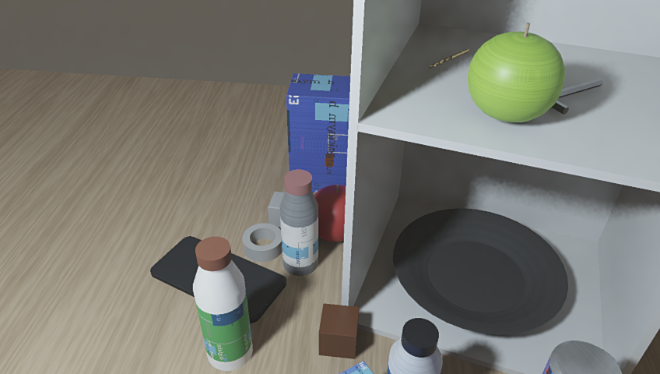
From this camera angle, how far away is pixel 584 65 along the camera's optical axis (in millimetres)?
518

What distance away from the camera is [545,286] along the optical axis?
606 millimetres

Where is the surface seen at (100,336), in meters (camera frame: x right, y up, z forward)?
(-0.243, -0.158, 0.570)

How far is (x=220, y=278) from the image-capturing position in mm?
470

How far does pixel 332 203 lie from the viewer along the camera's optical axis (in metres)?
0.65

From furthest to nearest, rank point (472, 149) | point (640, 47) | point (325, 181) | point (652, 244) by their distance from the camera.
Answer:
point (325, 181), point (640, 47), point (652, 244), point (472, 149)

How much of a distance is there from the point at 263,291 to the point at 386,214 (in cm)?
18.3

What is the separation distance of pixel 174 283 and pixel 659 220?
50.0 cm

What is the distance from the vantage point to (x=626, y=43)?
53.7 cm

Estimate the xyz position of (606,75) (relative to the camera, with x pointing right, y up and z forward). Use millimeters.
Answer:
(257, 103, 500)

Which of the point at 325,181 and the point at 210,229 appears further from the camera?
the point at 325,181

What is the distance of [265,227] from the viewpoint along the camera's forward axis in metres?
0.68

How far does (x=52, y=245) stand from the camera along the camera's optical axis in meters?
0.68

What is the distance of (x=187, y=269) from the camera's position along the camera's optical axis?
0.64m

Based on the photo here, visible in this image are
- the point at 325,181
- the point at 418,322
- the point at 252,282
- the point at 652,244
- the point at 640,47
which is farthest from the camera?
the point at 325,181

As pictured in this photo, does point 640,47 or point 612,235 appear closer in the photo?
point 640,47

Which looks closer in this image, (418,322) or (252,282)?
(418,322)

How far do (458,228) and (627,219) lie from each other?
19.1 cm

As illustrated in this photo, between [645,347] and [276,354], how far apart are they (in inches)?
13.43

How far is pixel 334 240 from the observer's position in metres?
0.67

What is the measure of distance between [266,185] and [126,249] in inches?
8.26

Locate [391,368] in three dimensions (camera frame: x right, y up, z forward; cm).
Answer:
(5.3, -15.5, 45.9)

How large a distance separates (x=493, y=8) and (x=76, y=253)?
564mm
